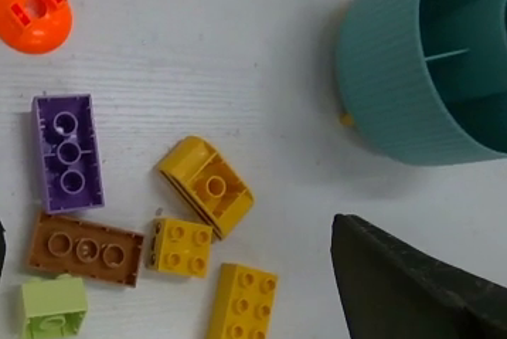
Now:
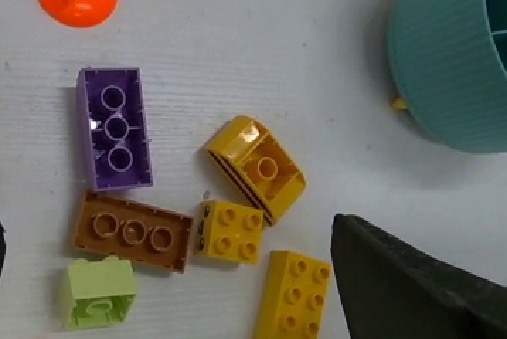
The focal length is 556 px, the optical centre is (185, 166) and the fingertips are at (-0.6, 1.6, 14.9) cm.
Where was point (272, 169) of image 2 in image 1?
[221, 187]
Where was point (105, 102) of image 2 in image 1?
[58, 128]
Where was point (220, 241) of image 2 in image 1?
[170, 257]
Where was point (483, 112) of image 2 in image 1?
[421, 130]
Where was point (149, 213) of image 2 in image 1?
[102, 232]
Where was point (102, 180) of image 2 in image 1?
[55, 203]
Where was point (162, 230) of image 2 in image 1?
[114, 247]
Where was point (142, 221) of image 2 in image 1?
[95, 240]
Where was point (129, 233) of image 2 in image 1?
[83, 251]
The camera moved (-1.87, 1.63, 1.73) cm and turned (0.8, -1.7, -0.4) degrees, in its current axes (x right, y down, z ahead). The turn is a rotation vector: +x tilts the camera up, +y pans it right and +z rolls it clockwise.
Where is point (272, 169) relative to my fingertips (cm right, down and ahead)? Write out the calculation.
In image 1: (221, 187)
Lens distortion: small
Corrected for the turn = (221, 187) rotated by (-0.8, 1.7, 0.4) degrees = (237, 195)
Shift in x = 237 − 272 = -35 px
Pixels from centre = 237 − 185 = 52 px
Depth = (focal length × move right − pixels from centre × move ahead) / shift = (556 × (-1.87) − 52 × 1.73) / (-35) = (-1039.72 − 89.96) / (-35) = -1129.68 / (-35) = 32.3 cm
Right of the camera = (x − centre x) × depth / focal length = (272 − 185) × 32.3 / 556 = 5.1 cm
Down from the camera = (y − centre y) × depth / focal length = (169 − 166) × 32.3 / 556 = 0.2 cm
Offset = (right, down, depth) − fingertips = (5.1, 0.2, 32.3) − (-0.6, 1.6, 14.9) = (5.7, -1.4, 17.4) cm
Between the fingers? no
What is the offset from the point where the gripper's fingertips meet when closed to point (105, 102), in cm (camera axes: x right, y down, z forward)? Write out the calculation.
In image 1: (58, 128)
Lens distortion: small
Corrected for the turn = (58, 128) rotated by (-0.8, 1.7, 0.4) degrees = (76, 135)
Shift in y = 135 − 102 = 33 px
Pixels from centre = 135 − 166 = -31 px
Depth = (focal length × move down − pixels from centre × move ahead) / shift = (556 × 1.63 − (-31) × 1.73) / 33 = (906.28 − (-53.63)) / 33 = 959.91 / 33 = 29.1 cm
Right of the camera = (x − centre x) × depth / focal length = (105 − 185) × 29.1 / 556 = -4.2 cm
Down from the camera = (y − centre y) × depth / focal length = (102 − 166) × 29.1 / 556 = -3.3 cm
Offset = (right, down, depth) − fingertips = (-4.2, -3.3, 29.1) − (-0.6, 1.6, 14.9) = (-3.6, -4.9, 14.2) cm
Between the fingers? no
